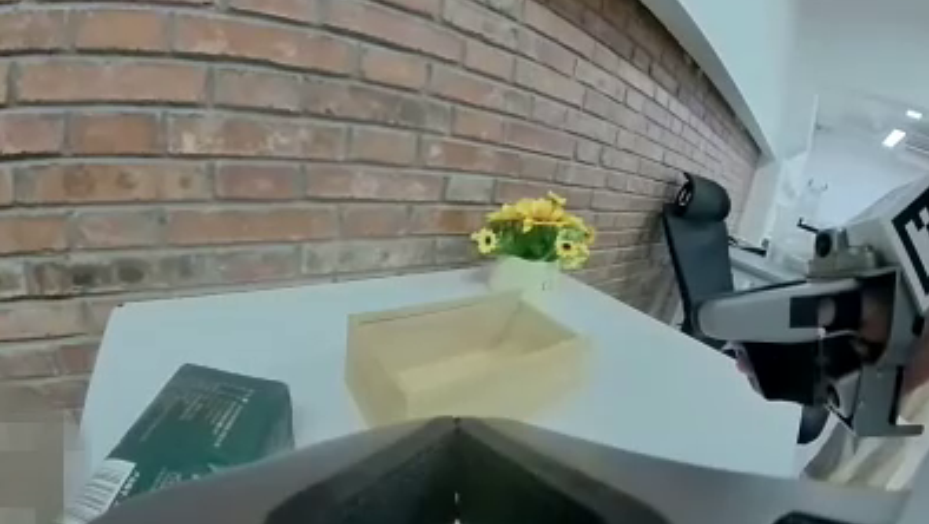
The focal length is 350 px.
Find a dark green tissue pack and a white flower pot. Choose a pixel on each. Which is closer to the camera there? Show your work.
Dark green tissue pack: at (208, 423), depth ~ 16.1 cm
White flower pot: at (512, 272), depth ~ 58.1 cm
Depths: 16.1 < 58.1
Closer to the camera: dark green tissue pack
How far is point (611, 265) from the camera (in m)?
1.13
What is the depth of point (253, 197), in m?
0.43
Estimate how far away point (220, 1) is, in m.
0.33
